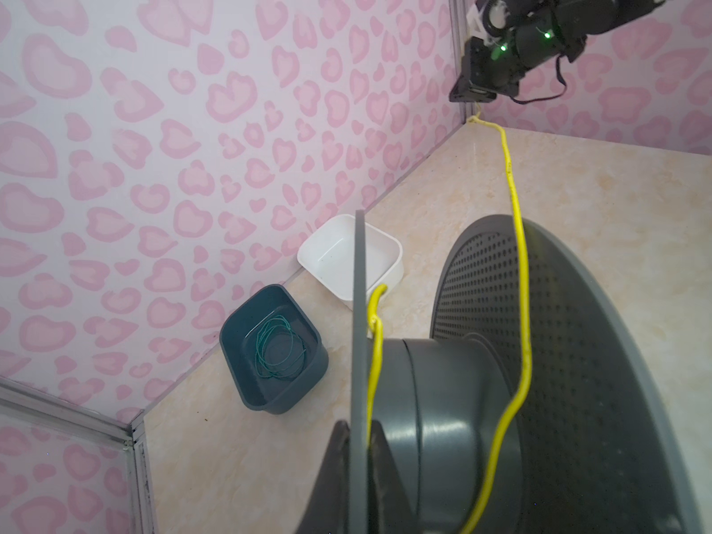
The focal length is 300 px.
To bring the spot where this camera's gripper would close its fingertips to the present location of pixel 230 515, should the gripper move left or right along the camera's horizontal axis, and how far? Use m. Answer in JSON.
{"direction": "left", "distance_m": 0.194}

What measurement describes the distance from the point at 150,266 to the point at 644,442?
0.695 meters

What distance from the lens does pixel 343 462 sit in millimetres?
74

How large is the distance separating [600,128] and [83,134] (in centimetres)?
103.2

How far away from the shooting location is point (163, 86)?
49.6 cm

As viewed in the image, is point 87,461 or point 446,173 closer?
point 87,461

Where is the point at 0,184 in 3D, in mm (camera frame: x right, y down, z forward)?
(-511, -111, 428)

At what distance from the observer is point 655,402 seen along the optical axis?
0.064 meters

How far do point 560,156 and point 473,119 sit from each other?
12.87 inches

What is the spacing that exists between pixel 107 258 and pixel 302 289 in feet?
1.213

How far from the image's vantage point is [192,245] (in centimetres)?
61.3

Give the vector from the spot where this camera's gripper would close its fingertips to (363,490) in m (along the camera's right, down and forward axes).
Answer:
(0.003, -0.005, -0.029)

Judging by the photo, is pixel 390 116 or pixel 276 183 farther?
pixel 390 116

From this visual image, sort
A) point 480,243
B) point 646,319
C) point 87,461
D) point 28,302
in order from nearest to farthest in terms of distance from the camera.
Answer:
point 480,243, point 646,319, point 28,302, point 87,461

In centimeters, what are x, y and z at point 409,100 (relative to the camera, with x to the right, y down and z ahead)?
(14.0, -41.4, 79.3)

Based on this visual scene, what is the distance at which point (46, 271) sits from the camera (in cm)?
49.2

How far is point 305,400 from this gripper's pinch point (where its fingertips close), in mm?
482

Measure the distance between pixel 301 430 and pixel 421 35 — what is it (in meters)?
0.865

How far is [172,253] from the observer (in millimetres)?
596

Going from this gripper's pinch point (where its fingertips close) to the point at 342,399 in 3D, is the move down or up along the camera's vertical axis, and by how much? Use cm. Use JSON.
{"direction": "down", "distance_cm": 16.1}

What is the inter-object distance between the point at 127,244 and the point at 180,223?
0.093 meters

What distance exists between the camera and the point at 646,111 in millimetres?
626

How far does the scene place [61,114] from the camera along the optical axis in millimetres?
439

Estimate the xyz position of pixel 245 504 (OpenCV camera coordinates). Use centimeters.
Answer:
(-17.2, 34.5, 46.4)

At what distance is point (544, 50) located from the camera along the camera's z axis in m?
0.364

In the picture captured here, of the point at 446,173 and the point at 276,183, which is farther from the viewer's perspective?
the point at 446,173

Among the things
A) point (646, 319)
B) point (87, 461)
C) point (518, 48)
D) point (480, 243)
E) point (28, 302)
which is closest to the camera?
point (480, 243)
